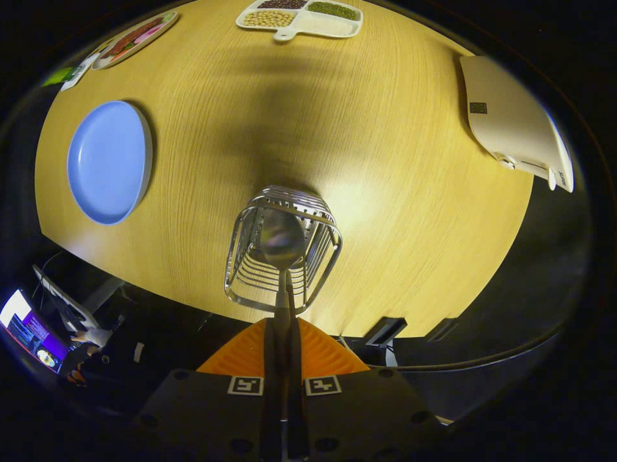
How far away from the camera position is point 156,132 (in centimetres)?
18.2

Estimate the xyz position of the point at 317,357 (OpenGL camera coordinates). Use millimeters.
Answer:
(6, -70, -85)

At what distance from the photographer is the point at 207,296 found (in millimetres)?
283

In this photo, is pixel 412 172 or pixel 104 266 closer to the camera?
pixel 412 172

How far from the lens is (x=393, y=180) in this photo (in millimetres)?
218

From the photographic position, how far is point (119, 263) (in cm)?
26.6

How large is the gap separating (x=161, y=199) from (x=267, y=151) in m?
0.155

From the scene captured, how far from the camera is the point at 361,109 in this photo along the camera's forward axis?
0.181 m

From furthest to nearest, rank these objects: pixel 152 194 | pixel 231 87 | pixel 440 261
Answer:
1. pixel 440 261
2. pixel 152 194
3. pixel 231 87

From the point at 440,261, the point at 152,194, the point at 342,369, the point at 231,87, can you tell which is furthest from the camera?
the point at 440,261

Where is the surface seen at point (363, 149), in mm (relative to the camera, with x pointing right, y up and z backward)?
(60, 98, -202)

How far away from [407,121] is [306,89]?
114 mm

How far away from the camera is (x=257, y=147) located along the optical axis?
19.9 centimetres

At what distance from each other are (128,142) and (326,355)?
0.335 m

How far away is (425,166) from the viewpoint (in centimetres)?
20.7

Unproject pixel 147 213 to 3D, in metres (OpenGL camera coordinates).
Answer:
(-0.220, 0.031, -0.228)

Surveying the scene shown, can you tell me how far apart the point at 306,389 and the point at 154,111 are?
1.074 ft

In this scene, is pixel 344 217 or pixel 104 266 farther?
pixel 104 266

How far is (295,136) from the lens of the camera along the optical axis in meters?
0.195

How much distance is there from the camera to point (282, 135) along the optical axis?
19.4 cm

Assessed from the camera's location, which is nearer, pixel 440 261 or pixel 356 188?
pixel 356 188

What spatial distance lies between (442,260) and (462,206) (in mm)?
93

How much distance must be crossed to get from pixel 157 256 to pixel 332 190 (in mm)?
271
